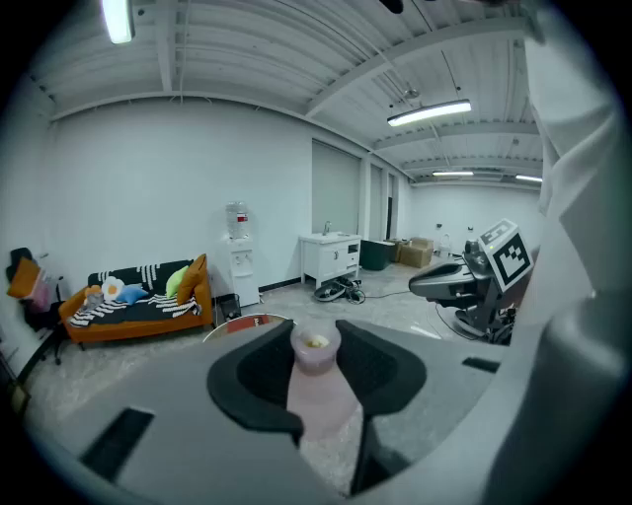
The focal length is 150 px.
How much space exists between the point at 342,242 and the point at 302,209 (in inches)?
32.95

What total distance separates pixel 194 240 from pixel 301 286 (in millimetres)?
1709

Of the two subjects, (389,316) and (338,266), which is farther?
(338,266)

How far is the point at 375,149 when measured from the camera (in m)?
3.055

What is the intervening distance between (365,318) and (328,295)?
60.7 cm

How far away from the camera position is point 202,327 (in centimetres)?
128.7

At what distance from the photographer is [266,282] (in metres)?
2.205

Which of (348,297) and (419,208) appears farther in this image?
(419,208)

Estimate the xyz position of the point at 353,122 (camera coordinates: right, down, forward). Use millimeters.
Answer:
(722, -2469, 2302)

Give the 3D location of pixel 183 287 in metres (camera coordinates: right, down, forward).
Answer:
(-1.163, 0.326, 1.036)

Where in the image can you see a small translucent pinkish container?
[316,380]

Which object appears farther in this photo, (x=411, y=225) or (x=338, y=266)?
(x=411, y=225)

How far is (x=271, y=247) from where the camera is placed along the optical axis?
7.109 feet

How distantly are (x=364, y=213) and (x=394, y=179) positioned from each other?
234.2 centimetres

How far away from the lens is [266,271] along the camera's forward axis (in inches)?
85.80

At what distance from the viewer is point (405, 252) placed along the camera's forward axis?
358.3 cm

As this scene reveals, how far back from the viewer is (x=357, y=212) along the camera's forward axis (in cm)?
359.6

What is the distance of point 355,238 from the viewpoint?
8.407 ft
